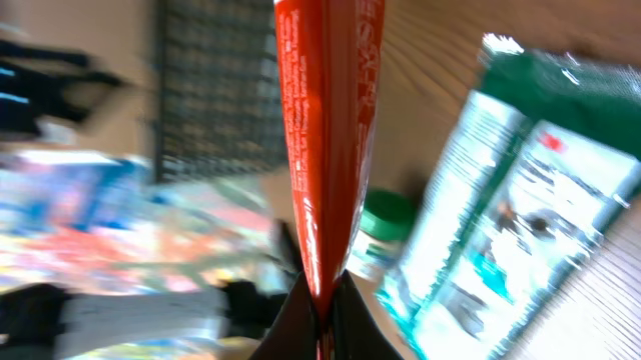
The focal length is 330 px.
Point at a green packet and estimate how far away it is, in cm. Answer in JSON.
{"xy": [533, 186], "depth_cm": 23.1}
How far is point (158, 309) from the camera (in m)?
0.46
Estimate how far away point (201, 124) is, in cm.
52.9
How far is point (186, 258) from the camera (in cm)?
118.9
